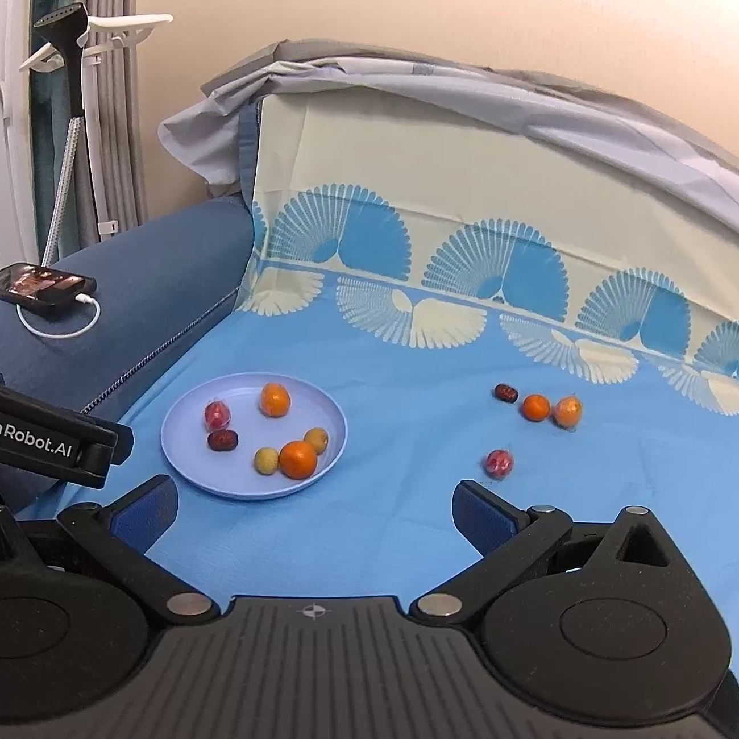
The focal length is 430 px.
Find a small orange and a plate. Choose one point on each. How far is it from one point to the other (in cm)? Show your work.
Small orange: pixel (298, 460), depth ≈ 40.3 cm
Plate: pixel (222, 473), depth ≈ 41.7 cm
Difference in the image plane ≈ 7.9 cm
Depth difference = 41.7 − 40.3 = 1.4 cm
Distance = √(difference in the image plane² + depth difference²) = √(7.9² + 1.4²) = 8.0 cm
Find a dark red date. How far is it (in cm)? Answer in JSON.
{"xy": [222, 440], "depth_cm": 43.4}
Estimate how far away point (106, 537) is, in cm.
7.4
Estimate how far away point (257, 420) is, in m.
0.484
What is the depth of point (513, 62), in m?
0.621
